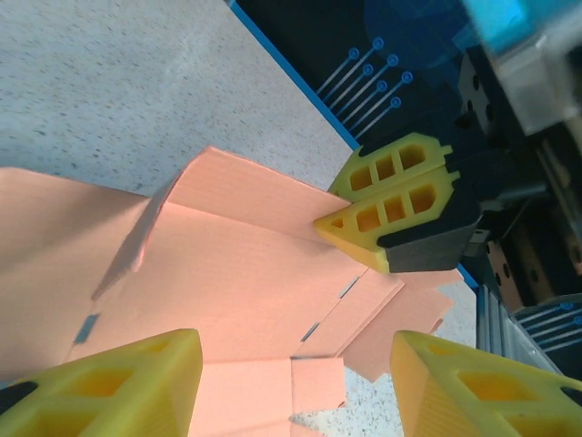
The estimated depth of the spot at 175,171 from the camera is 317 millimetres.
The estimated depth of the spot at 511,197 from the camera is 119 millimetres.
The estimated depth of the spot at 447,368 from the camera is 68 millimetres.
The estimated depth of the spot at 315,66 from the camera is 641 millimetres.
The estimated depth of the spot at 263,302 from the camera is 200 millimetres.
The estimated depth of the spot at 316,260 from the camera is 194 millimetres.
